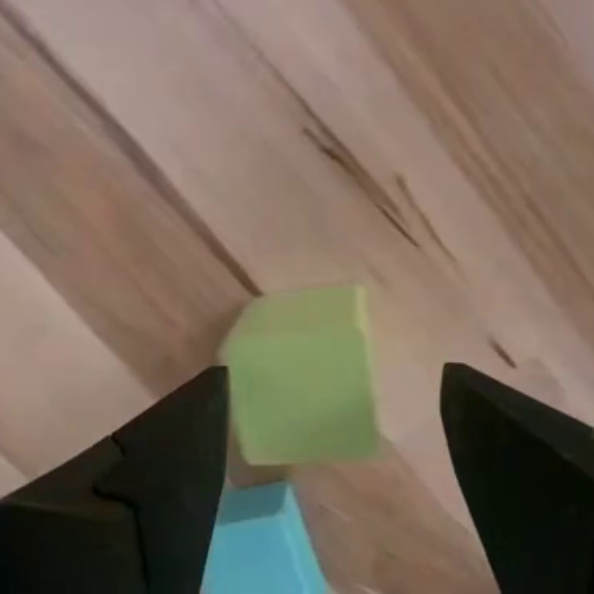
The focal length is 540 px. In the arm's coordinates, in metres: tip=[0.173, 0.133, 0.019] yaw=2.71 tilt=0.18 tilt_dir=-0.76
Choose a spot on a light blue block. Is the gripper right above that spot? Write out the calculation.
Light blue block: at (264, 561)
Spot straight below the gripper: (343, 385)
Error right in the picture ≈ -0.021 m
Error up in the picture ≈ -0.064 m
Picture right, in the arm's axes = (cos(yaw), sin(yaw)) = (cos(2.71), sin(2.71)) = (-0.908, 0.418)
Picture up, in the arm's axes = (-sin(yaw), cos(yaw)) = (-0.418, -0.908)
Move = error right * picture right + error up * picture up = -0.021 * (-0.908, 0.418) + (-0.064) * (-0.418, -0.908) = (0.046, 0.049) m
New position = tip + move = (0.173, 0.133) + (0.046, 0.049) = (0.219, 0.182) m
Distance to move = sqrt(0.046^2 + 0.049^2) = 0.067 m
Lined up (within 0.02 m)? 0.067 >= 0.02, so no
